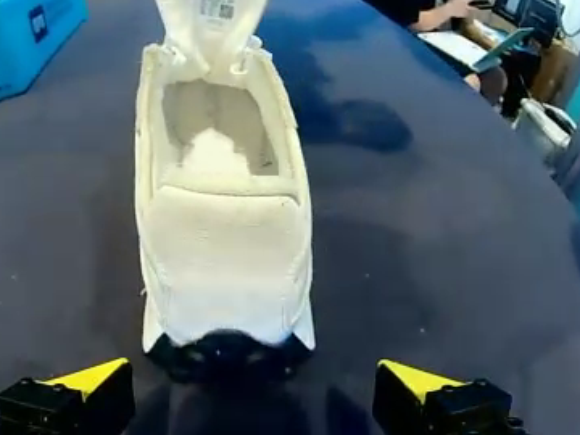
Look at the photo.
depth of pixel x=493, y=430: 5.5 cm.
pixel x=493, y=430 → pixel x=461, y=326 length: 16.0 cm.
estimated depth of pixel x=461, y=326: 19.8 cm.
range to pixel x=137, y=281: 19.2 cm.
